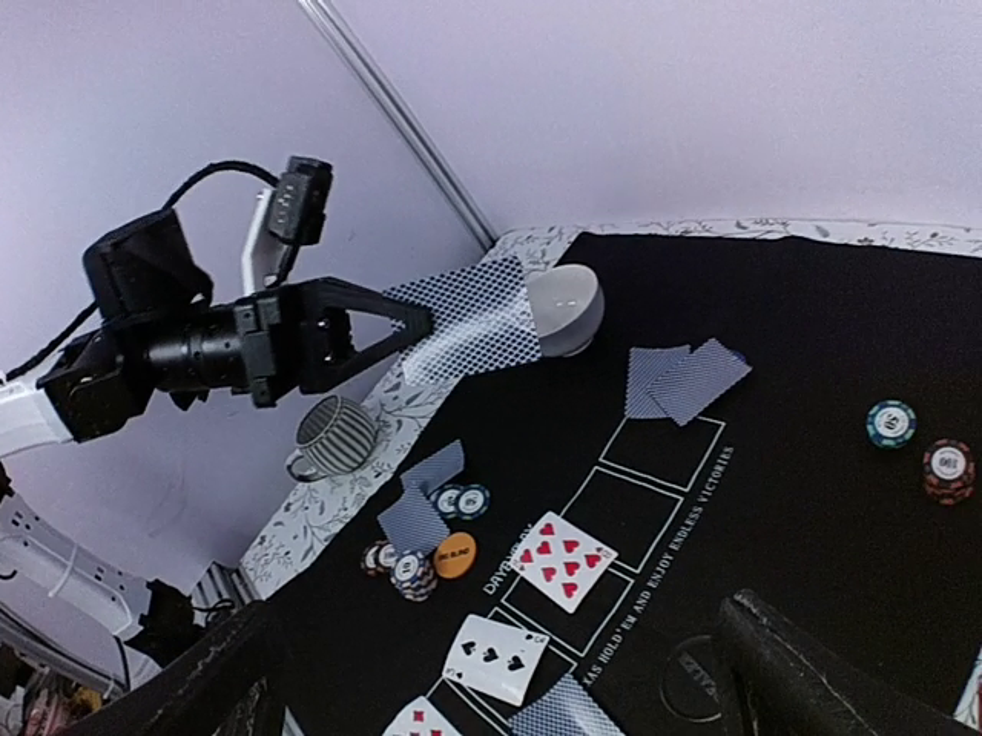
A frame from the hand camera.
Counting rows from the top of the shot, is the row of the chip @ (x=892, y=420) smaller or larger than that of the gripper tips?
The row number is smaller for the chip @ (x=892, y=420).
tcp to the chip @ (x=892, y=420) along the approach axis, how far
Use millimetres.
The chip @ (x=892, y=420) lies ahead of the gripper tips, along the gripper axis, by 199mm.
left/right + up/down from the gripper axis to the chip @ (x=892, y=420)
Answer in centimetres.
To line the gripper up with the chip @ (x=892, y=420) in its own frame, it should move 29.5cm to the right and 8.2cm down.
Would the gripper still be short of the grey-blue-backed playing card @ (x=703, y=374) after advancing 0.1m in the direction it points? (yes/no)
Yes
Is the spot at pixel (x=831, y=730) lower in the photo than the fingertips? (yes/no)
Yes.
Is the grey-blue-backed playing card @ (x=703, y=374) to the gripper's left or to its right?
The grey-blue-backed playing card @ (x=703, y=374) is positioned to the gripper's right.
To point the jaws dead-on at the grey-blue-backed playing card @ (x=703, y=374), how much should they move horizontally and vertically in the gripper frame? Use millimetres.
The alignment correction needed for the grey-blue-backed playing card @ (x=703, y=374) in the tool frame is 193mm to the right and 114mm down.
